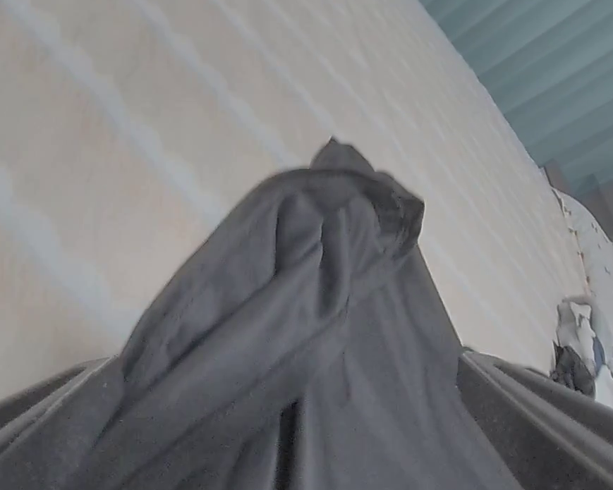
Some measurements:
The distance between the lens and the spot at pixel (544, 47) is 1160 mm.
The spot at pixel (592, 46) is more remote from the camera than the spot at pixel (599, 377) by 603 mm.
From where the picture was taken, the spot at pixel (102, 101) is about 160 mm away.
